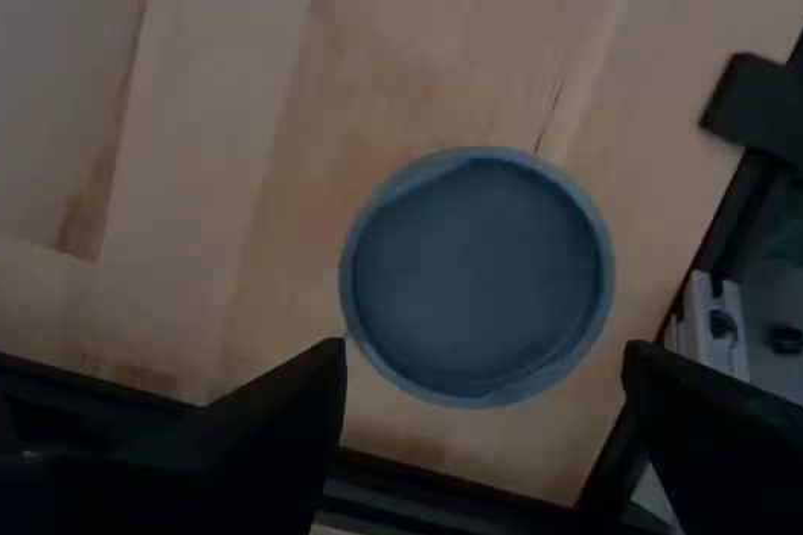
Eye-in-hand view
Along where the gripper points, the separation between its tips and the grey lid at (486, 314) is 0.020 metres.
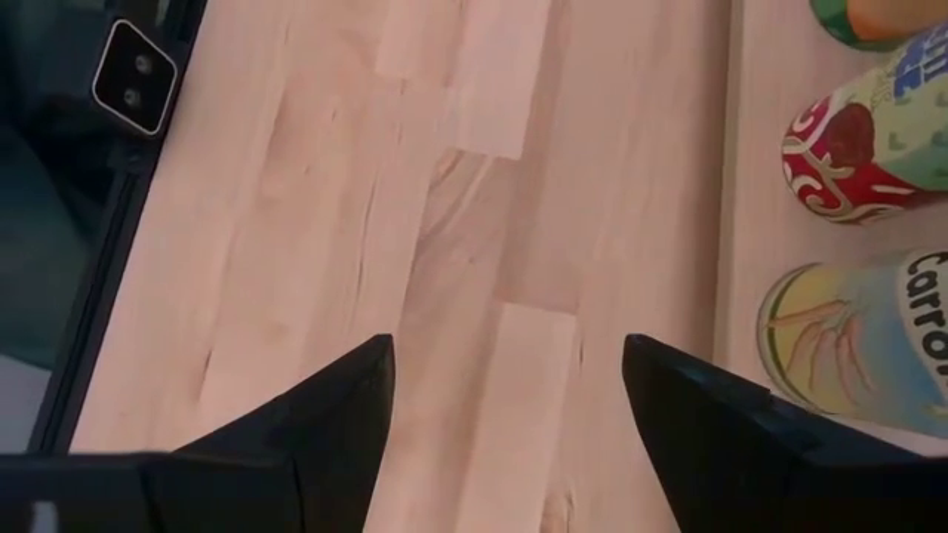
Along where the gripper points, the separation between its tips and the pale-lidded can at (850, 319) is 0.053 metres.
